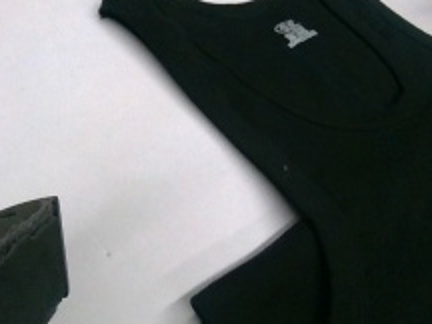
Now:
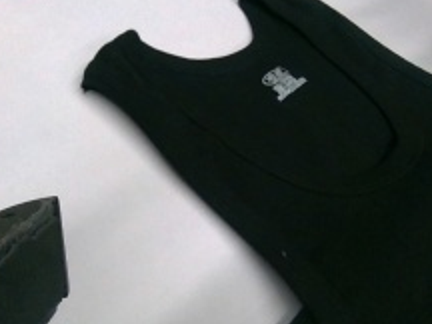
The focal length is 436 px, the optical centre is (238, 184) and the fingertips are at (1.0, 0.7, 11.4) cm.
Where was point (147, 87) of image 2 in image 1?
[162, 18]
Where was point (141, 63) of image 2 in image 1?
out of view
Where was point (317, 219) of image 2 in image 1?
[319, 145]
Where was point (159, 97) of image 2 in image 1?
[173, 27]
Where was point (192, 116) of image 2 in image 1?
[204, 48]
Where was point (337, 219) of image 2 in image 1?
[339, 147]
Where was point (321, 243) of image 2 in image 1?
[322, 164]
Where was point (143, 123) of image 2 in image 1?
[156, 48]
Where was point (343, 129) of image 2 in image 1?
[350, 77]
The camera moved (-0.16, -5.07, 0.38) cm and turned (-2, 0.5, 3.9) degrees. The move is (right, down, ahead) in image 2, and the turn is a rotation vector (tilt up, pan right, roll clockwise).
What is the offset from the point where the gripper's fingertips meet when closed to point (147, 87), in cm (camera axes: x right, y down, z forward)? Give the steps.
Match in image 1: (162, 18)
Lens distortion: small
With the camera's turn undone = (162, 18) rotated by (2, -0.5, -3.9) degrees = (145, 6)
Shift in y = 6 - 87 = -81 px
Pixels from centre = 6 - 184 = -178 px
Depth = (focal length · move down - pixels from centre · move ahead) / shift = (436 · (-5.07) - (-178) · 0.38) / (-81) = (-2210.52 - (-67.64)) / (-81) = -2142.88 / (-81) = 26.5 cm
Right of the camera = (x - centre x) · depth / focal length = (147 - 238) · 26.5 / 436 = -5.5 cm
Down from the camera = (y - centre y) · depth / focal length = (87 - 184) · 26.5 / 436 = -5.9 cm
From the fingertips = (right, down, depth) - fingertips = (-5.5, -5.9, 26.5) - (1.0, 0.7, 11.4) = (-6.5, -6.6, 15.1) cm
Would closing now pinch that exact spot? no
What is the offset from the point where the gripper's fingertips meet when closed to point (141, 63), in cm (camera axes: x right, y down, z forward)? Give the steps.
Match in image 1: out of view, so can't triangulate
Depth by eye ≈ 27.2 cm
Right of the camera = (x - centre x) · depth / focal length = (141 - 238) · 27.2 / 436 = -6.1 cm
Down from the camera = (y - centre y) · depth / focal length = (63 - 184) · 27.2 / 436 = -7.5 cm
From the fingertips = (right, down, depth) - fingertips = (-6.1, -7.5, 27.2) - (1.0, 0.7, 11.4) = (-7.1, -8.2, 15.8) cm
Would closing now pinch that exact spot? no
